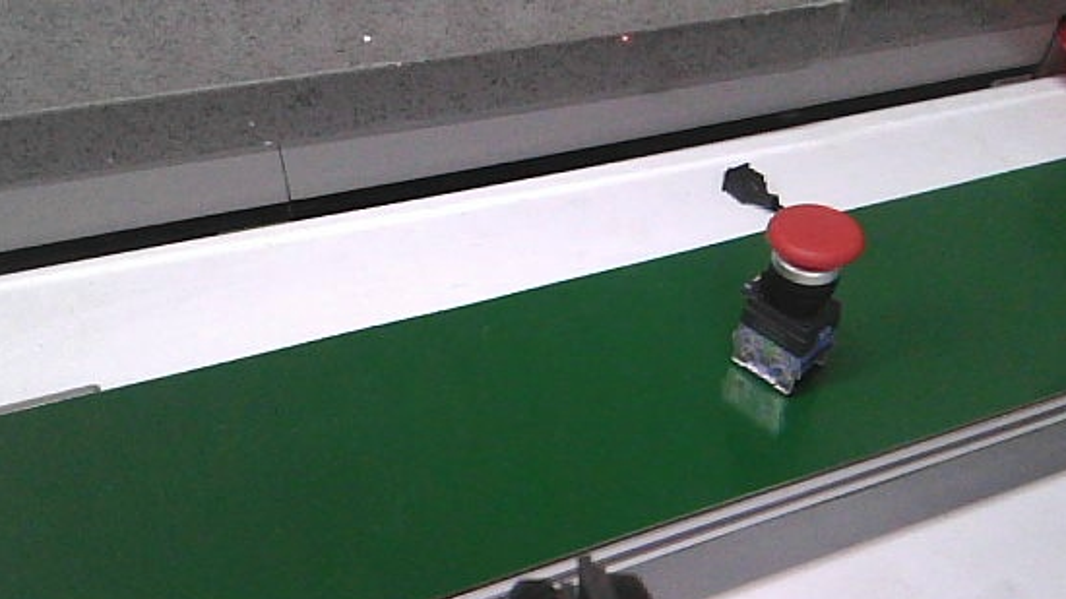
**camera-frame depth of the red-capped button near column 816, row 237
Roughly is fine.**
36 cm.

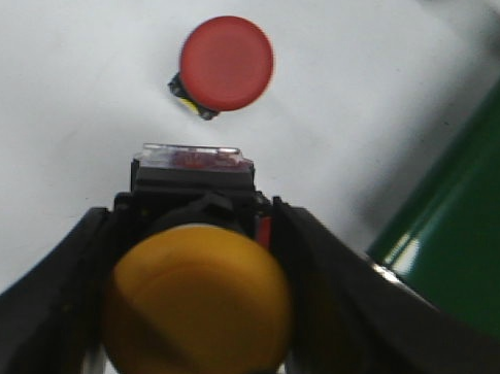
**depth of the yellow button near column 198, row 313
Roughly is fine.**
9 cm.

